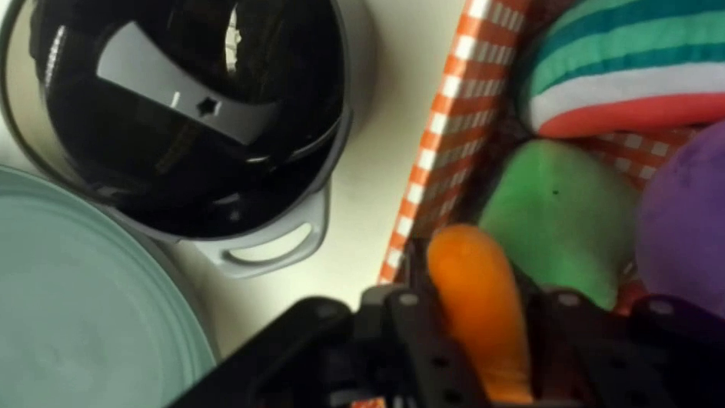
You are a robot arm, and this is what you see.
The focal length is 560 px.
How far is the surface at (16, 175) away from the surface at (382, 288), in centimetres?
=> About 22.3 centimetres.
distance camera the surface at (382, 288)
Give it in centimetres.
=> I'd estimate 13.6 centimetres.
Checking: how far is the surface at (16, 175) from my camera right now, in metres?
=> Approximately 0.272 metres.
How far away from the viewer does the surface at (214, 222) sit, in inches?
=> Roughly 8.0 inches.
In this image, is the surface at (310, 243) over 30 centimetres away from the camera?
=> nope
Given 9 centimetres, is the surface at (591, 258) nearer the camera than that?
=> nope
